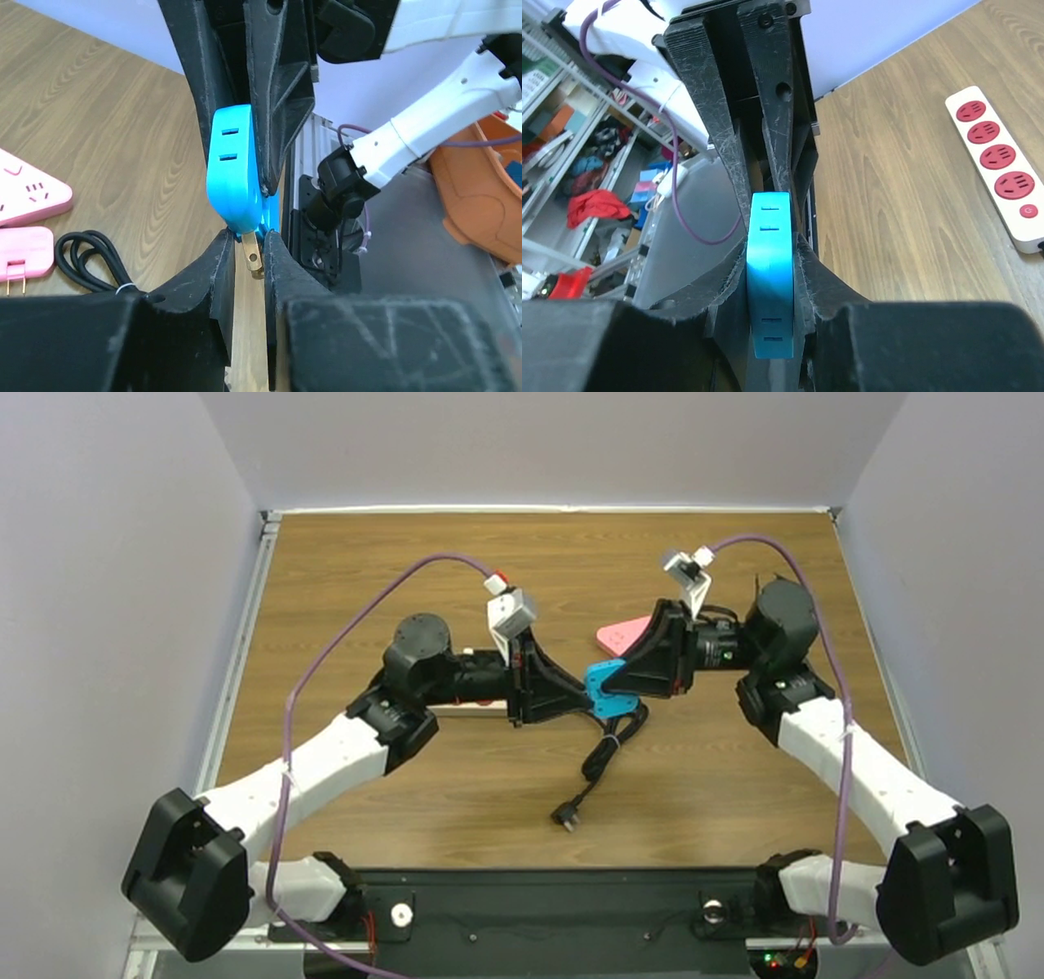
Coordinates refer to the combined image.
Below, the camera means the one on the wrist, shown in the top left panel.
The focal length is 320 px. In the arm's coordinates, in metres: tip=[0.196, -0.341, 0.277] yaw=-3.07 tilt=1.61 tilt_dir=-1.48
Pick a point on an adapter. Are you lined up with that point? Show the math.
Adapter: pixel (232, 163)
Going straight down, the gripper lands at: (250, 235)
Error right in the picture ≈ -0.020 m
Error up in the picture ≈ 0.005 m
Picture right, in the arm's axes = (cos(yaw), sin(yaw)) = (cos(-3.07), sin(-3.07)) = (-0.997, -0.072)
Picture up, in the arm's axes = (-sin(yaw), cos(yaw)) = (0.072, -0.997)
Move = error right × picture right + error up × picture up = -0.020 × (-0.997, -0.072) + 0.005 × (0.072, -0.997) = (0.020, -0.004) m
Target = tip + move = (0.196, -0.341) + (0.020, -0.004) = (0.216, -0.345) m
Length of the move = √(0.020² + (-0.004)²) = 0.02040 m
Lined up (within 0.02 m)? 0.02040 ≥ 0.02, so no
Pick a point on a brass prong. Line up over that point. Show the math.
Brass prong: pixel (250, 254)
Going straight down, the gripper lands at: (250, 235)
Error right in the picture ≈ -0.001 m
Error up in the picture ≈ -0.014 m
Picture right, in the arm's axes = (cos(yaw), sin(yaw)) = (cos(-3.07), sin(-3.07)) = (-0.997, -0.072)
Picture up, in the arm's axes = (-sin(yaw), cos(yaw)) = (0.072, -0.997)
Move = error right × picture right + error up × picture up = -0.001 × (-0.997, -0.072) + (-0.014) × (0.072, -0.997) = (0.000, 0.014) m
Target = tip + move = (0.196, -0.341) + (0.000, 0.014) = (0.196, -0.327) m
Length of the move = √(0.000² + 0.014²) = 0.014 m
Lined up to begin with (within 0.02 m)? 0.014 < 0.02, so yes
